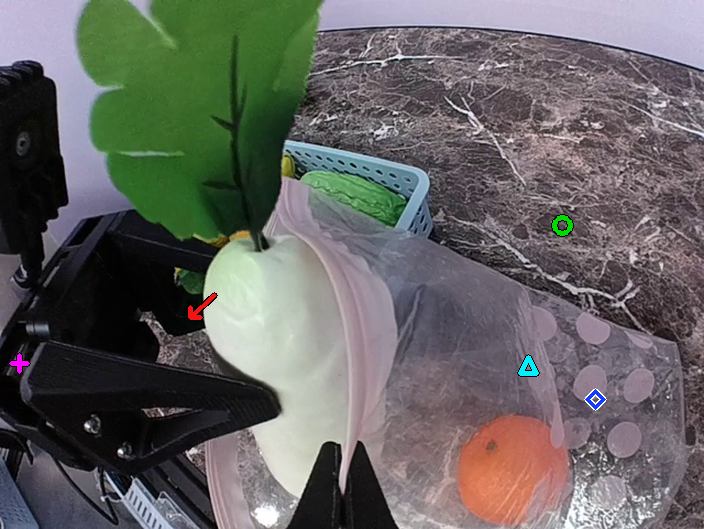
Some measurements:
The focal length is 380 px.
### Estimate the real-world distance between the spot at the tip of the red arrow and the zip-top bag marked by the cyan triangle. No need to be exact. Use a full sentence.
distance from the spot at the tip of the red arrow to the zip-top bag marked by the cyan triangle is roughly 0.24 metres

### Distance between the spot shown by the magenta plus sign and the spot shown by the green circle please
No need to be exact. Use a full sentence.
Between the spot shown by the magenta plus sign and the spot shown by the green circle, the distance is 0.40 metres.

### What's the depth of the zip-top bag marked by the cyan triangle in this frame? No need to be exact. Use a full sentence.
Looking through the camera, the zip-top bag marked by the cyan triangle is about 0.26 metres away.

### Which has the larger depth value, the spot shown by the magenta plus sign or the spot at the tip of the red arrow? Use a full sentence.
Of the spot shown by the magenta plus sign and the spot at the tip of the red arrow, the more distant from the viewpoint is the spot at the tip of the red arrow.

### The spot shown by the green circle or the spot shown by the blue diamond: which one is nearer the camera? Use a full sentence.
For the spot shown by the green circle versus the spot shown by the blue diamond, closer to the camera is the spot shown by the blue diamond.

